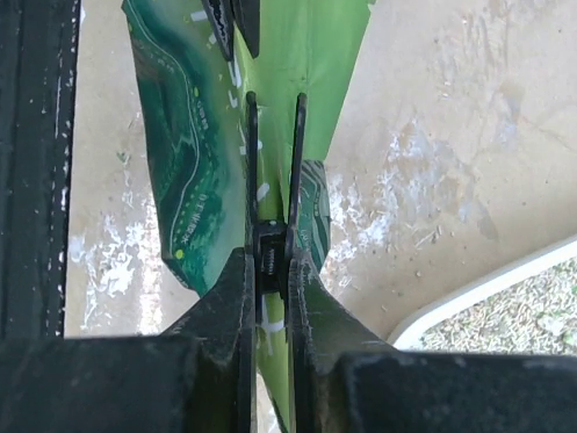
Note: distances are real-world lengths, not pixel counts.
Input: distance point (482, 99) and point (495, 178)
Output: Around 0.065m
Input: Is it point (226, 153) or point (67, 260) that's closer to the camera?
Output: Point (226, 153)
Input: what is distance of point (495, 178) to the camera
Output: Around 0.369m
Input: Looking at this photo, what's the depth of point (447, 226)?
Output: Around 0.365m
